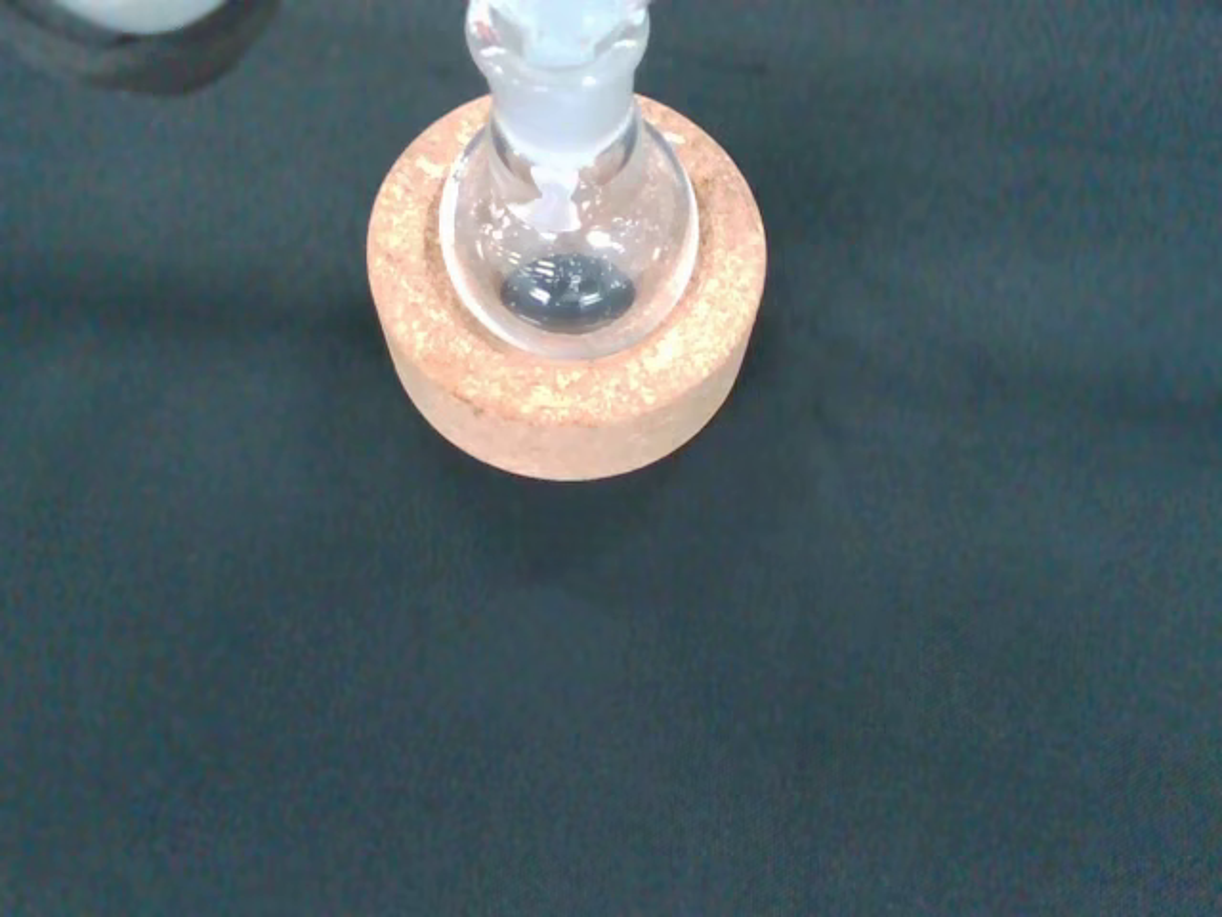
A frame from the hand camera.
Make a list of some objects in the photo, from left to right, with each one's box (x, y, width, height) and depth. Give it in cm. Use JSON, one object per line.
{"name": "cork ring stand", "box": [367, 97, 399, 384], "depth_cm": 21.6}
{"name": "clear glass flask", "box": [439, 0, 260, 359], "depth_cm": 20.9}

